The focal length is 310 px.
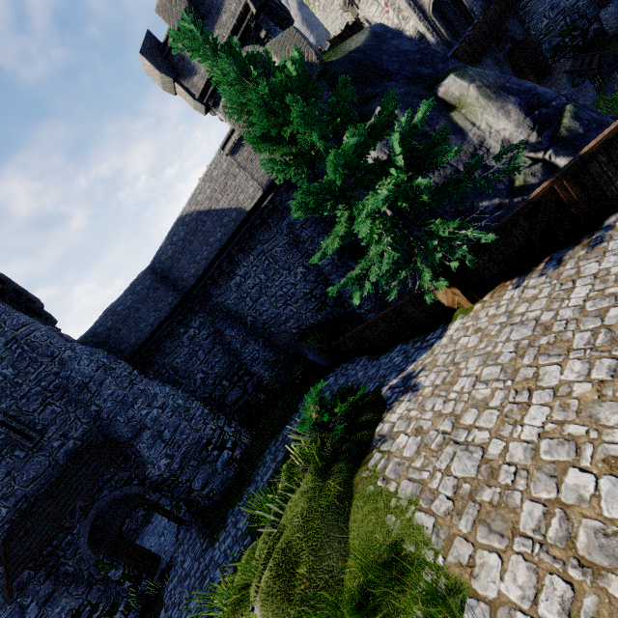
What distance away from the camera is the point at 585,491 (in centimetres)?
323

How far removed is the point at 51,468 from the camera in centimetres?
1377

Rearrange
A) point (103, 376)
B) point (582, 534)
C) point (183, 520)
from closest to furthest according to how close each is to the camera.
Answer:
point (582, 534), point (103, 376), point (183, 520)

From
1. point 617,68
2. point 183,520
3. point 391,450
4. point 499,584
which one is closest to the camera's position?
point 499,584

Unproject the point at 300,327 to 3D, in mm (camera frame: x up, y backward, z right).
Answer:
(-1129, -18531, -492)

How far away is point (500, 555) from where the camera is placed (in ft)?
11.0

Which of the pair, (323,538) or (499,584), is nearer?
(499,584)

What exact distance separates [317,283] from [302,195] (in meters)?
8.78

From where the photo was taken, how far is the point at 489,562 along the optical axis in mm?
3393

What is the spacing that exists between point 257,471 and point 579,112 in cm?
1872

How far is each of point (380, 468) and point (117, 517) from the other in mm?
16300

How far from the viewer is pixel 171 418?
15438mm

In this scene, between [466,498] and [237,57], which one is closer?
[466,498]

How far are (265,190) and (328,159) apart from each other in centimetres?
747

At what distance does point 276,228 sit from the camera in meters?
15.3

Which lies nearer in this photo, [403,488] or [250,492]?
[403,488]

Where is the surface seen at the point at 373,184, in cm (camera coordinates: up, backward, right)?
(318, -792, 165)

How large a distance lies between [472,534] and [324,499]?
269 cm

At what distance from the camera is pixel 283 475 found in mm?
7254

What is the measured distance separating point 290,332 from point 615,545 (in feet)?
54.5

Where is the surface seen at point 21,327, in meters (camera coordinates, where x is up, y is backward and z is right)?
(-0.87, -14.22, -13.22)

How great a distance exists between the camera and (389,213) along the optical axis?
8945 millimetres

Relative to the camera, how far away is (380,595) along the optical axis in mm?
3824
